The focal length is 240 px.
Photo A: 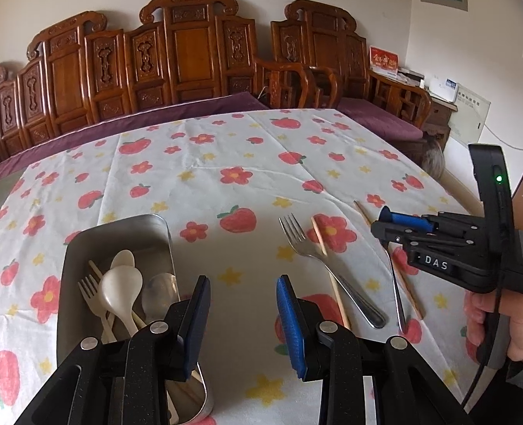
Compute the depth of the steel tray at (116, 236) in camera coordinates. 0.233 m.
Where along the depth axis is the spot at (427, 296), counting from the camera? 0.234 m.
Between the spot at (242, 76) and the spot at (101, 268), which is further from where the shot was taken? The spot at (242, 76).
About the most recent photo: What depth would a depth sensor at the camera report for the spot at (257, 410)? 0.148 m.
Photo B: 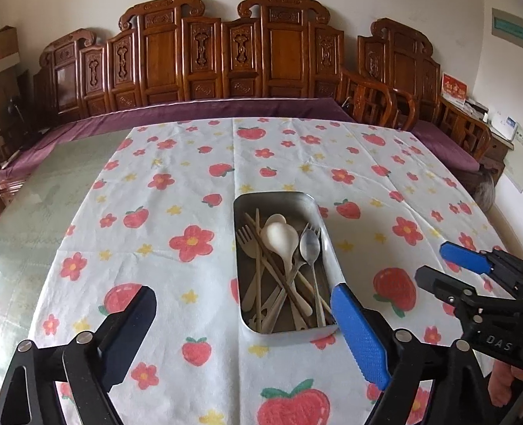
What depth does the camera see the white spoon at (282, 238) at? 0.312 m.
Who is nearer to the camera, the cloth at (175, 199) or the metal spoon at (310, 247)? The metal spoon.
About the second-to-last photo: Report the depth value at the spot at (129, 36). 0.827 m.
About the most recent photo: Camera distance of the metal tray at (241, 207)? 0.355 m.
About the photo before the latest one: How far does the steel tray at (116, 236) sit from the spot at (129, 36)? 1.215 m.
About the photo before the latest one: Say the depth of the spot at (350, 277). 0.256 m.
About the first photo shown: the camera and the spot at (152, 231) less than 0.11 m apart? No.
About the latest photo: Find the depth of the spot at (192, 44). 1.042 m.
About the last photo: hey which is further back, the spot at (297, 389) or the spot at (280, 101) The spot at (280, 101).
